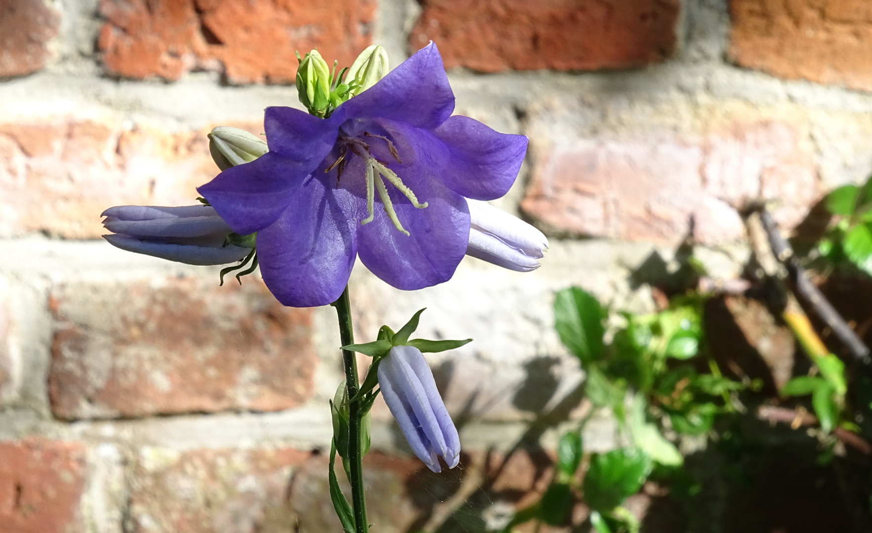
**Give the true size of the pale purple bud @ (174, 233) along its longest axis. [mm]**
Approx. 28 millimeters.

**longest dimension the green calyx @ (385, 347)
[mm]**
Approx. 27 millimeters.

**I'd like to know the width of the white pistil @ (383, 194). [mm]**
Approx. 11 millimeters.

**Width across the pale purple bud @ (174, 233), please. [mm]**
Approx. 10 millimeters.

